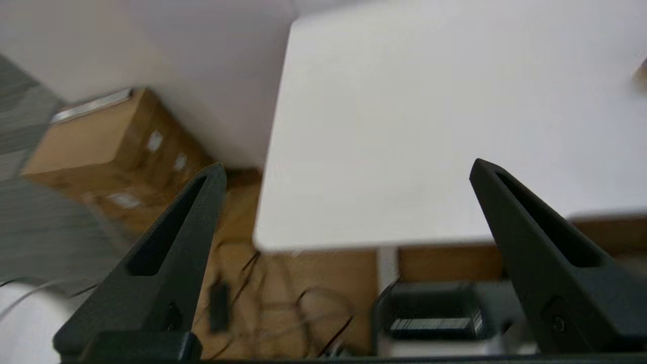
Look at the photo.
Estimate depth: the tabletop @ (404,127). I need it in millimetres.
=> around 543 millimetres
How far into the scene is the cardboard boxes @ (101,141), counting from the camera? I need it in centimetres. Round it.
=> around 103 centimetres
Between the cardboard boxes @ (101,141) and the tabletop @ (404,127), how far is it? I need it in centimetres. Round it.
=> around 98 centimetres
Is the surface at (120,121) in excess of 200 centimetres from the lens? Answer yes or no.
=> no
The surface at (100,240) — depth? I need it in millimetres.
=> around 1732 millimetres
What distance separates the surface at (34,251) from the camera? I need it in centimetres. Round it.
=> around 185 centimetres
